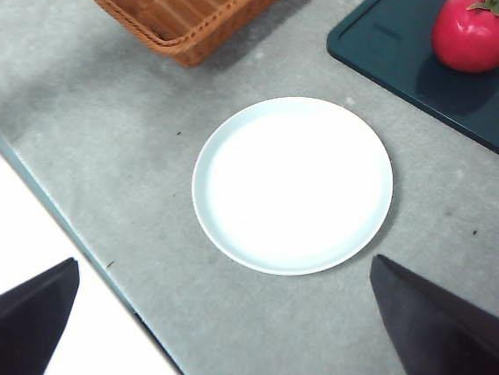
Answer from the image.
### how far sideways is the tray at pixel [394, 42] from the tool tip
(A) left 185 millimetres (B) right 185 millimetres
(B)

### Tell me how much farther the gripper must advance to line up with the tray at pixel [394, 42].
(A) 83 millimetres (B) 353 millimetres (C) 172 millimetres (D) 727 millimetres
(B)

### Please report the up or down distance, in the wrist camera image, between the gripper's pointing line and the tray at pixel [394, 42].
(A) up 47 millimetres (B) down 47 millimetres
(A)

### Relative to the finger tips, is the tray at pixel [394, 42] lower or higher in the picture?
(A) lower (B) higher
(B)

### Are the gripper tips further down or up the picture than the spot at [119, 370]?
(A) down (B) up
(B)

